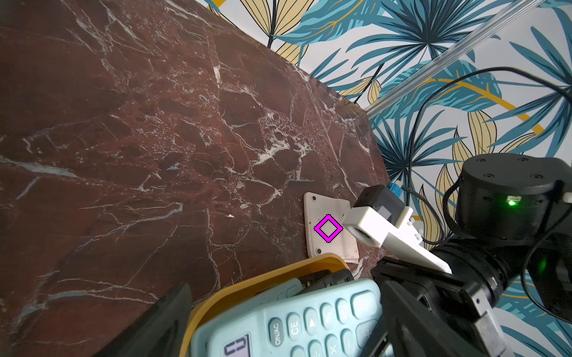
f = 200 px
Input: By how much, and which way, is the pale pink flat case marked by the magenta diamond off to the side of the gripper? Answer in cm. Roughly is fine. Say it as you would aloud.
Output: Right: eight centimetres.
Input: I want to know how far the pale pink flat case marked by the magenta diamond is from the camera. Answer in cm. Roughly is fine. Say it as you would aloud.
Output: Thirty-eight centimetres.
